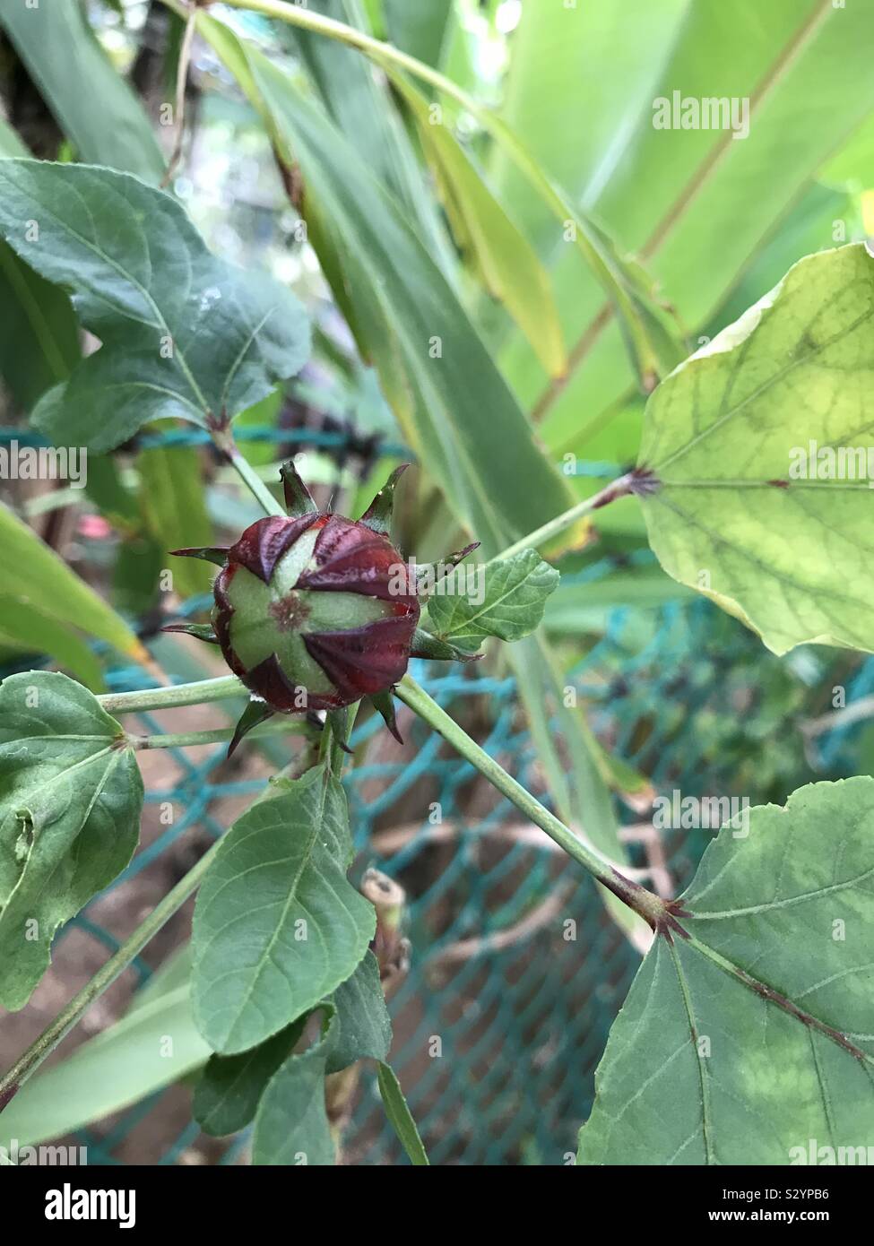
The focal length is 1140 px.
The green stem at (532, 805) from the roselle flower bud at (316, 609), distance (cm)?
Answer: ~4.7 centimeters
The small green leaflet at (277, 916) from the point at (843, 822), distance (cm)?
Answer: ~9.2 centimeters
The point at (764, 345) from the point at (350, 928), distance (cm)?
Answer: ~11.5 centimeters
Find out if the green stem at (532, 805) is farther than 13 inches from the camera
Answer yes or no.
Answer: no
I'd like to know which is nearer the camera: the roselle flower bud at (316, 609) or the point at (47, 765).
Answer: the roselle flower bud at (316, 609)
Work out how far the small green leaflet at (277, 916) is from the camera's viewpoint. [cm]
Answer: ~16.6 centimeters
